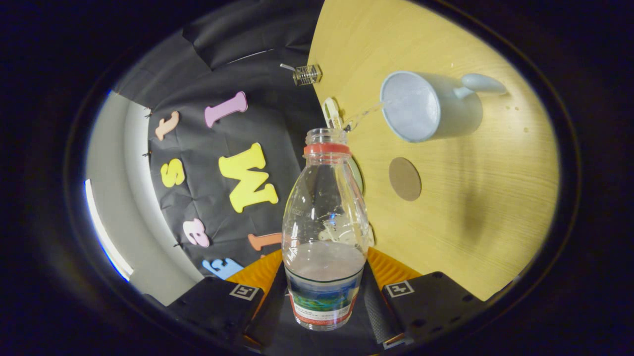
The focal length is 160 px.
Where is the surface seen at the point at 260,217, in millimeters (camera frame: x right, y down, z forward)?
(-345, 215, 846)

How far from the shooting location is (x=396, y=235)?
18.31 inches

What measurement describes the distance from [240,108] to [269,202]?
0.648 metres

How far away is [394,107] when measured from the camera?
0.156 metres

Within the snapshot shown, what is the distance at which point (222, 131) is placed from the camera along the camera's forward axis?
763 mm

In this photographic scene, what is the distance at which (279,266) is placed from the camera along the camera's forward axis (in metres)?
0.100

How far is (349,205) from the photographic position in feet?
0.308

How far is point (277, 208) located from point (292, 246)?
0.790 meters

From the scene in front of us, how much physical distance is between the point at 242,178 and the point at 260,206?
7.99 inches

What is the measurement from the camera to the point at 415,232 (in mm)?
344

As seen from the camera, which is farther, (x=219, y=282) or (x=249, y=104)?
(x=249, y=104)

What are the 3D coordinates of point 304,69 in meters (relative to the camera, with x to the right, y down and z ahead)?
(-0.076, -0.572, 0.529)

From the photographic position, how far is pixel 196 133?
74.5 cm

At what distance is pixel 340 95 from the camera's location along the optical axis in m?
0.514

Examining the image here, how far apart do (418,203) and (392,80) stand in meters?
0.283

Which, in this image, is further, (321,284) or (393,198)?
(393,198)

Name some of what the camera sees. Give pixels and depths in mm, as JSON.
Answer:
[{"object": "bottle", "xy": [324, 232], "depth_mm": 88}, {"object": "coaster", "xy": [404, 178], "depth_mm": 336}, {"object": "cup", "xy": [428, 107], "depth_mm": 114}]

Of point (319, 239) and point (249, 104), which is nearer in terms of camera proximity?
point (319, 239)
